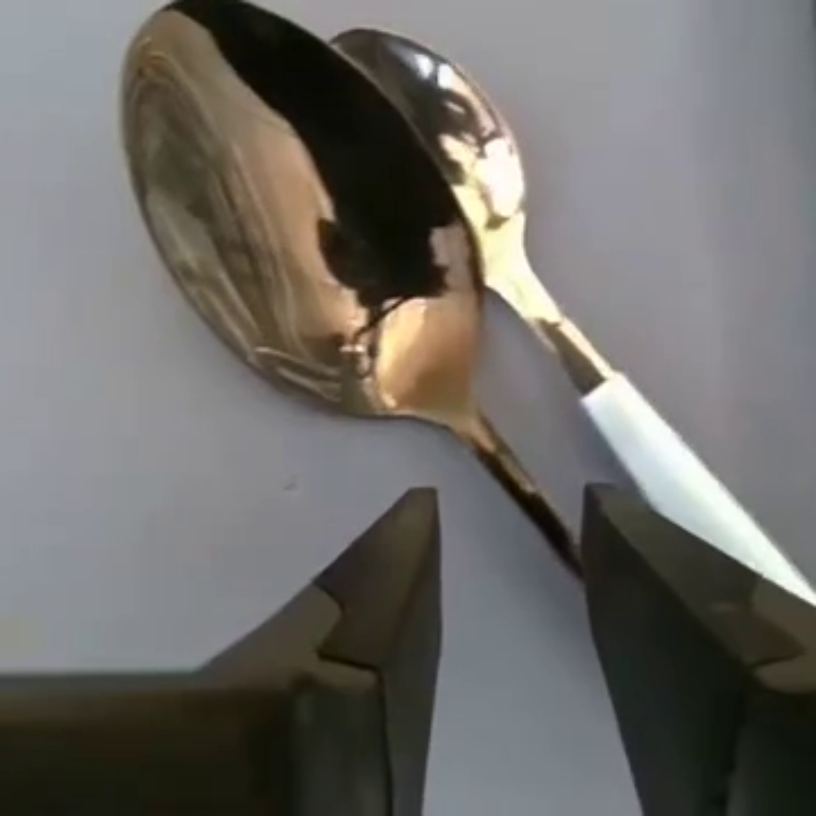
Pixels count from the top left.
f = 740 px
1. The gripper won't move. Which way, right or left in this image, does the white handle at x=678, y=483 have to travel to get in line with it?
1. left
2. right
1
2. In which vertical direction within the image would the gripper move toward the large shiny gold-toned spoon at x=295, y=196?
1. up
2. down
1
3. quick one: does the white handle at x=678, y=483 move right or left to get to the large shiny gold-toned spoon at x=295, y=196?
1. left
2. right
1
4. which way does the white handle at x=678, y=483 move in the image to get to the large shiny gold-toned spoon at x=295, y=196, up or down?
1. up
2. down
1
